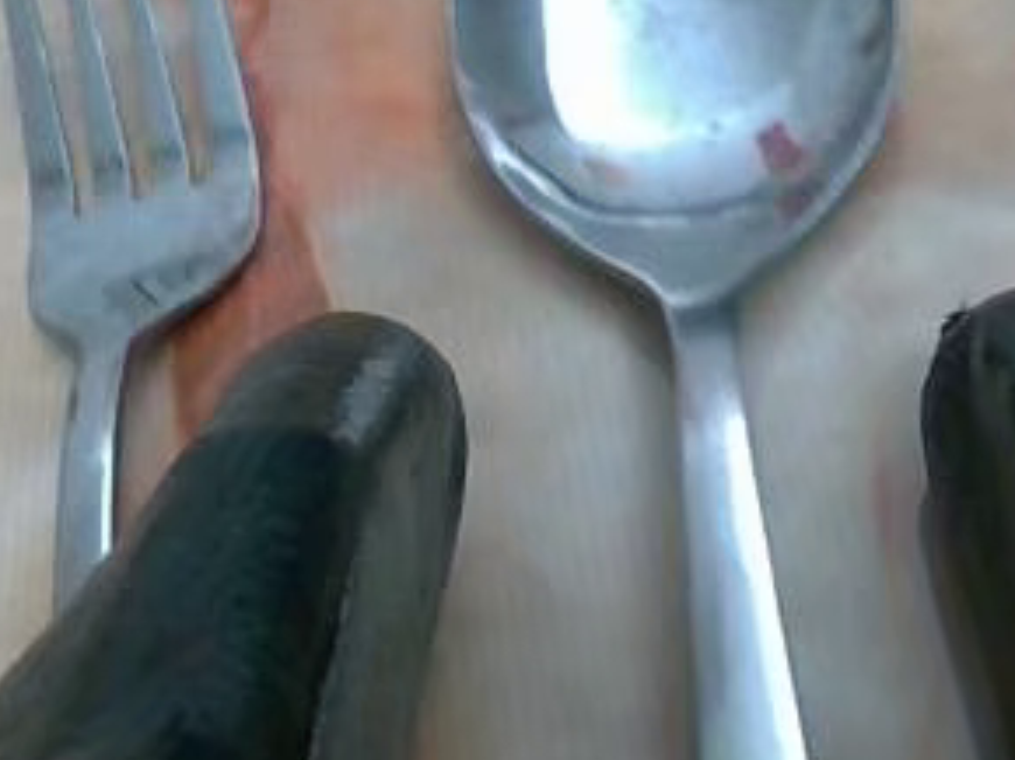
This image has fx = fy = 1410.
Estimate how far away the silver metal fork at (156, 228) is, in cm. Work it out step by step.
Actual size ≈ 2.2 cm
Endpoints: (33, 239), (256, 220)
Apparent size = sqrt((256 - 33)^2 + (239 - 220)^2) = 224 px
Distance from the camera = focal length * actual size / apparent size = 1410 * 2.2 / 224 = 13.8 cm
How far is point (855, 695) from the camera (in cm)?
9.6
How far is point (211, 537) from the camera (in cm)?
7.5
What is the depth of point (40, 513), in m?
0.116
